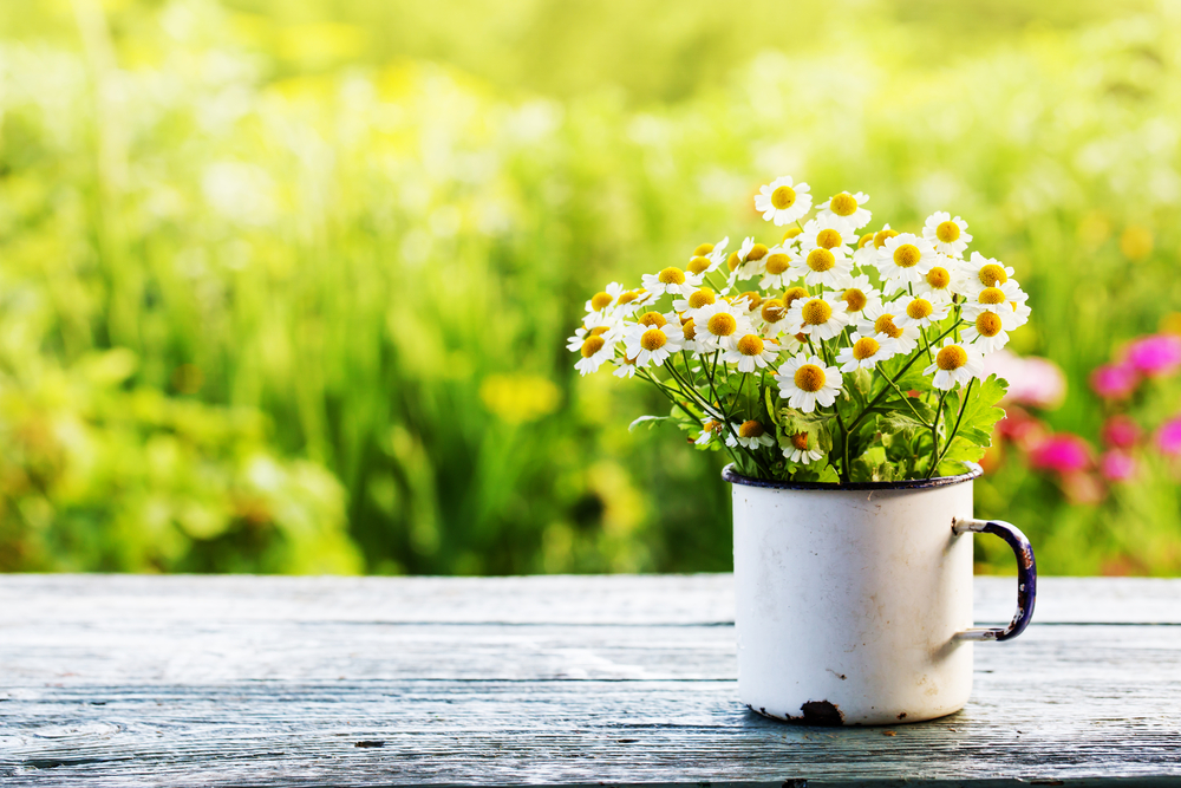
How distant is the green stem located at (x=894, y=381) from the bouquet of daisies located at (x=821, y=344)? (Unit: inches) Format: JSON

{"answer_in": 1.0}

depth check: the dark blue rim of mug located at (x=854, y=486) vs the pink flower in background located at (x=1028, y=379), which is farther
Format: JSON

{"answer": "pink flower in background"}

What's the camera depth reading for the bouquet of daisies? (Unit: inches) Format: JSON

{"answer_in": 19.6}

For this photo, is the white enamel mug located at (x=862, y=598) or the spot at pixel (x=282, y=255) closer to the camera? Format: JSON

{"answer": "white enamel mug located at (x=862, y=598)"}

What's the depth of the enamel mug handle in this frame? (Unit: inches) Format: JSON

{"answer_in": 20.3}

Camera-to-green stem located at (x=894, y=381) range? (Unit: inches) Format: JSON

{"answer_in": 19.6}

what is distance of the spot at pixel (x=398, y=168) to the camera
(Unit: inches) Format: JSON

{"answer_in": 50.6}

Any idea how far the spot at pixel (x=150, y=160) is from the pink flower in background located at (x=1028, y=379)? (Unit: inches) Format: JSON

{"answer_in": 28.9}

